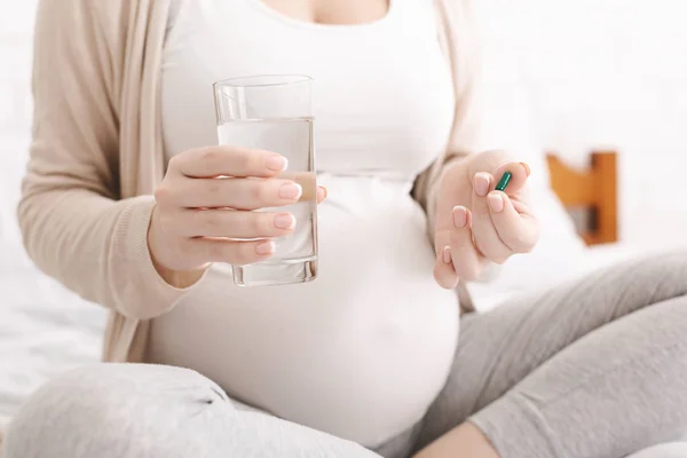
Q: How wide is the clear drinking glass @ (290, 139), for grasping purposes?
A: Around 0.063 metres.
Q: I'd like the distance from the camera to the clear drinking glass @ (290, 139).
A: Around 0.902 metres.
